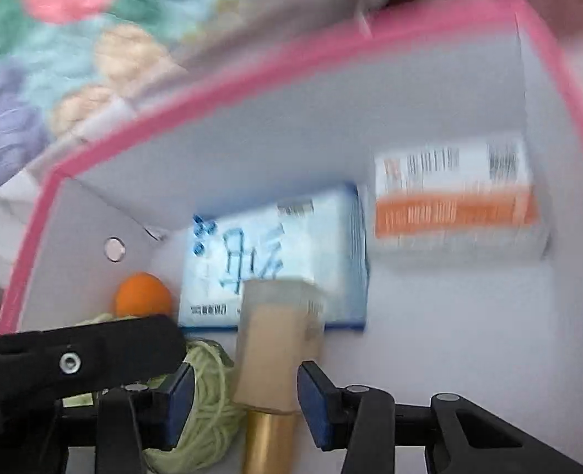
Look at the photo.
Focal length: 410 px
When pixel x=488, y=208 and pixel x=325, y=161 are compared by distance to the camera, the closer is pixel x=488, y=208.
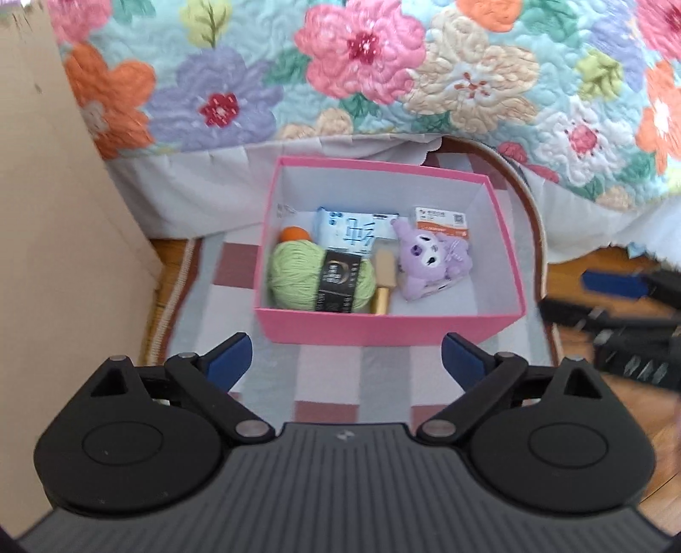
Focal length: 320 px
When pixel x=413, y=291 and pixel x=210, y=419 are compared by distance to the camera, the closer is pixel x=210, y=419.
